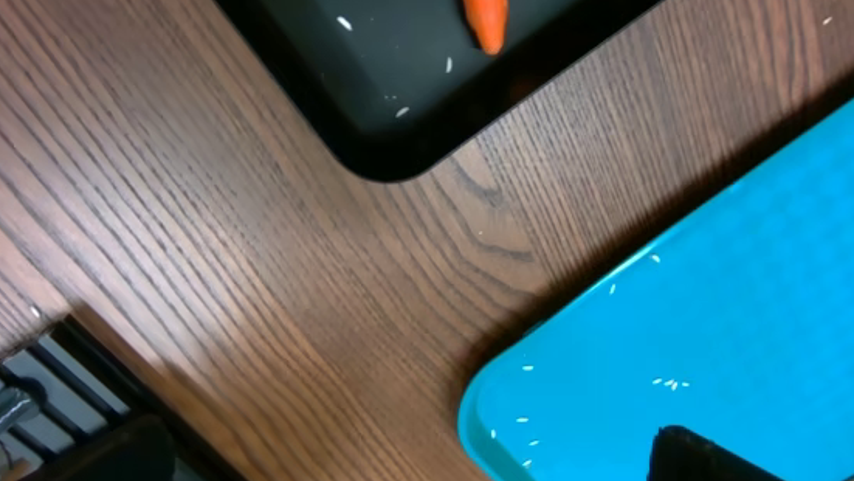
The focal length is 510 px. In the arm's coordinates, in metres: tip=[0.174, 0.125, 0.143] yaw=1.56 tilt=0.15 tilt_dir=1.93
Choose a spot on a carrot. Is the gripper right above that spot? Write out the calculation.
Carrot: pixel (484, 11)
Going straight down, the gripper lands at: (364, 211)
Offset right in the image: about 0.046 m
Offset up in the image: about 0.084 m
Image right, in the arm's axes = (cos(yaw), sin(yaw)) = (cos(1.56), sin(1.56)) = (0.011, 1.000)
Image up, in the arm's axes = (-sin(yaw), cos(yaw)) = (-1.000, 0.011)
Move = offset right * image right + offset up * image up = 0.046 * (0.011, 1.000) + 0.084 * (-1.000, 0.011) = (-0.083, 0.047) m
Goal = tip + move = (0.174, 0.125) + (-0.083, 0.047) = (0.091, 0.172) m
Distance to move = sqrt((-0.083)^2 + 0.047^2) = 0.095 m
Lined up (within 0.02 m)? 0.095 >= 0.02, so no
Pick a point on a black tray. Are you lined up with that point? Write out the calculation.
Black tray: pixel (365, 72)
Going straight down, the gripper lands at: (364, 211)
Offset right in the image: about 0.001 m
Offset up in the image: about 0.061 m
Image right, in the arm's axes = (cos(yaw), sin(yaw)) = (cos(1.56), sin(1.56)) = (0.011, 1.000)
Image up, in the arm's axes = (-sin(yaw), cos(yaw)) = (-1.000, 0.011)
Move = offset right * image right + offset up * image up = 0.001 * (0.011, 1.000) + 0.061 * (-1.000, 0.011) = (-0.061, 0.002) m
Goal = tip + move = (0.174, 0.125) + (-0.061, 0.002) = (0.113, 0.127) m
Distance to move = sqrt((-0.061)^2 + 0.002^2) = 0.061 m
Lined up (within 0.02 m)? 0.061 >= 0.02, so no
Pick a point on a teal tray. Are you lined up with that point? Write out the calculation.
Teal tray: pixel (732, 340)
Going straight down, the gripper lands at: (364, 211)
Offset right in the image: about 0.212 m
Offset up in the image: about -0.083 m
Image right, in the arm's axes = (cos(yaw), sin(yaw)) = (cos(1.56), sin(1.56)) = (0.011, 1.000)
Image up, in the arm's axes = (-sin(yaw), cos(yaw)) = (-1.000, 0.011)
Move = offset right * image right + offset up * image up = 0.212 * (0.011, 1.000) + (-0.083) * (-1.000, 0.011) = (0.085, 0.211) m
Goal = tip + move = (0.174, 0.125) + (0.085, 0.211) = (0.259, 0.336) m
Distance to move = sqrt(0.085^2 + 0.211^2) = 0.227 m
Lined up (within 0.02 m)? 0.227 >= 0.02, so no
